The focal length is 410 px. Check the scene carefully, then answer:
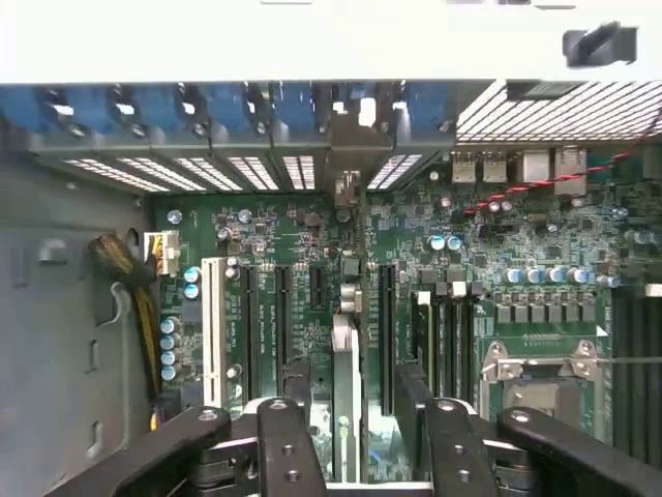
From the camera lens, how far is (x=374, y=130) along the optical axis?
0.14 metres

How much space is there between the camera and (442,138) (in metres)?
0.14

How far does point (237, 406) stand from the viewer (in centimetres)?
24.2

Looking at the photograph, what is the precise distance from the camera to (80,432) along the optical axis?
0.575ft

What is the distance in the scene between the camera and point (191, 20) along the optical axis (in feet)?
0.30

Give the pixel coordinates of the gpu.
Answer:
(347, 393)

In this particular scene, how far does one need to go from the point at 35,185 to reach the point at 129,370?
113mm

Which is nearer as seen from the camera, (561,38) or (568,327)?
(561,38)

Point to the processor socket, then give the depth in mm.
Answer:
(538,361), 241 mm

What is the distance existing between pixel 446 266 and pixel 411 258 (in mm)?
22

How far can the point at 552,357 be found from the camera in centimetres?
24.8

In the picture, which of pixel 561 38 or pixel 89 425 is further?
pixel 89 425

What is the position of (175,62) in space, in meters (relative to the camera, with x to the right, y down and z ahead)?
(-0.036, -0.044, 0.093)

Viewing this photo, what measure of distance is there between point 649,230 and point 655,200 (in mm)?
19

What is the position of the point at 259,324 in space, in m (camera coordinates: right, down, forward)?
(-0.042, 0.042, 0.243)

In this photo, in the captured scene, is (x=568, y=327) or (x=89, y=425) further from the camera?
(x=568, y=327)

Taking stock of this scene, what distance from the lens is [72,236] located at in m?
0.17

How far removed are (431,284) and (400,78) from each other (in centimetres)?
16.8

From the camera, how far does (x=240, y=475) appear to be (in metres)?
0.09

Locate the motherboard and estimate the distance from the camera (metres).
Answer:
[517,238], 0.248 metres
